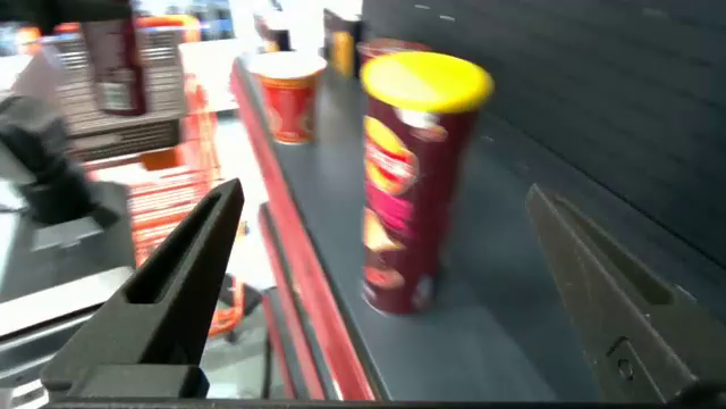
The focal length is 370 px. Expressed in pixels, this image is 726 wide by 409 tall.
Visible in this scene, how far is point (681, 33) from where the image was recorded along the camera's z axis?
296 millimetres

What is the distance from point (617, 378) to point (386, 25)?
2.567 ft

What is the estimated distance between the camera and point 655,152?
33.6cm

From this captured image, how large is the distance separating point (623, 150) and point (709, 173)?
73 mm

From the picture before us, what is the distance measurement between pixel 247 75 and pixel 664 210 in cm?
76.6

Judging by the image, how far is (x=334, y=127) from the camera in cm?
60.6

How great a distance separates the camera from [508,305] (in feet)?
1.107

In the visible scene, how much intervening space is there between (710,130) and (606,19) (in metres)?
0.137

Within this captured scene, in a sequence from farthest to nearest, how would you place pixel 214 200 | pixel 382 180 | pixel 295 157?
pixel 295 157 > pixel 382 180 > pixel 214 200

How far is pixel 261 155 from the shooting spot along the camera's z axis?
1.916 ft

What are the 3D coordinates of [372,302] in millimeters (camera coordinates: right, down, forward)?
(12, 89, 339)

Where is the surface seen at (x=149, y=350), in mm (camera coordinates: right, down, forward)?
(-39, 27, 68)

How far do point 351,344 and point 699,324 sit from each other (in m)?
0.273

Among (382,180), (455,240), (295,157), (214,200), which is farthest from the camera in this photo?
(295,157)

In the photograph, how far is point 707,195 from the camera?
1.009 ft

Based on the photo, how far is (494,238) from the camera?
16.02 inches

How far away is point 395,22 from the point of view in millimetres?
711

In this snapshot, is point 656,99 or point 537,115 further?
point 537,115

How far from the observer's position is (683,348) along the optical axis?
0.066 m

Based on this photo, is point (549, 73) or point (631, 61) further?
point (549, 73)

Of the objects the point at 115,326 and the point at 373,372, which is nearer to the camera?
the point at 115,326

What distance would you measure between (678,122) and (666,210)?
0.269ft

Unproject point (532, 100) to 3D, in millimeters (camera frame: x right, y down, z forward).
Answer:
(216, -132, 453)
